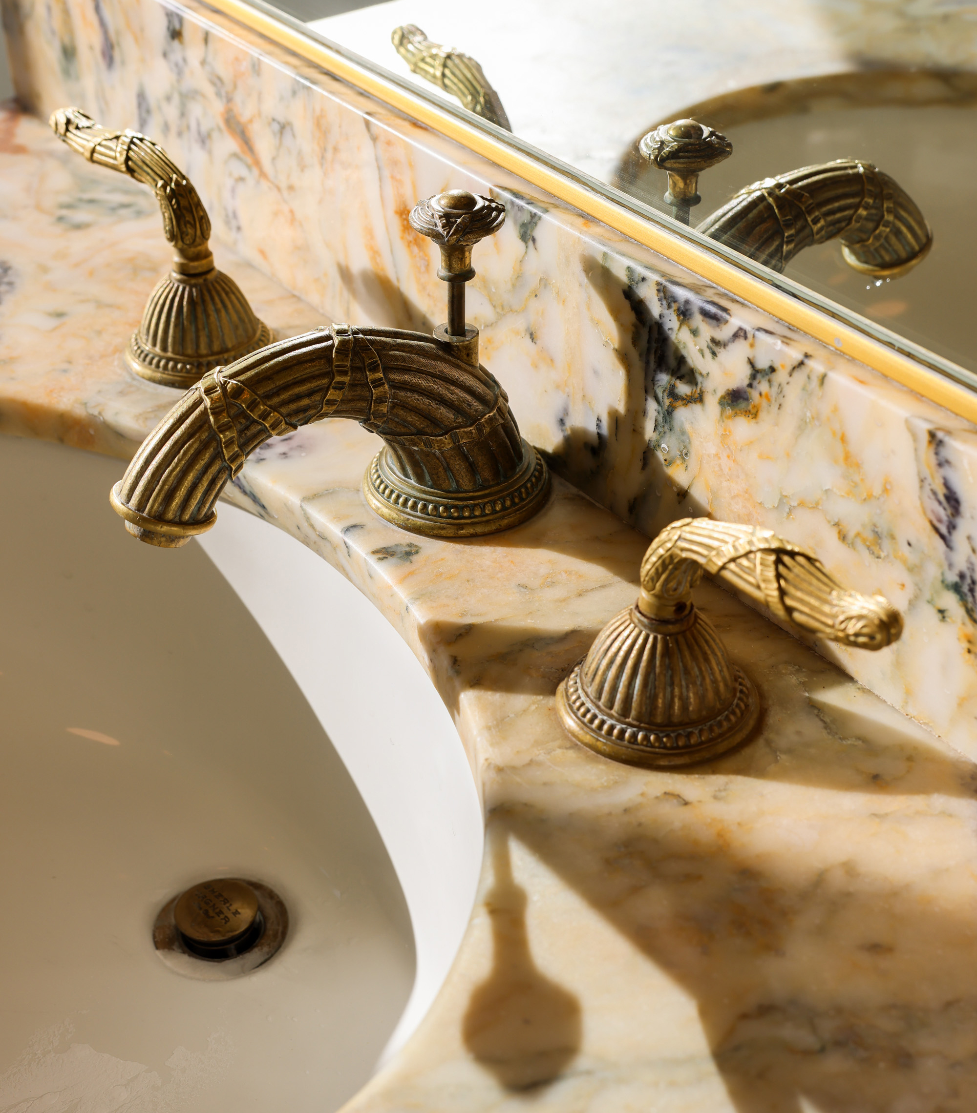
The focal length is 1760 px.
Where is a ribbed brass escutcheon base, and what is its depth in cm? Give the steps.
Position in the image: (656, 738)
Endpoints: (561, 720), (752, 729)
Apparent size = √((752 - 561)² + (729 - 720)²) = 191 px
True size ≈ 6.5 cm
Depth = focal length × true size / apparent size = 1760 × 6.5 / 191 = 59.9 cm
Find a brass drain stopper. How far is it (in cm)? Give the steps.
Position in the image: (219, 918)
Endpoints: (175, 923), (261, 914)
Apparent size = √((261 - 175)² + (923 - 914)²) = 86 px
True size ≈ 3.7 cm
Depth = focal length × true size / apparent size = 1760 × 3.7 / 86 = 75.7 cm
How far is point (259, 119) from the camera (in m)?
0.821
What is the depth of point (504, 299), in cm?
71.6
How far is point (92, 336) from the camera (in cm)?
83.0
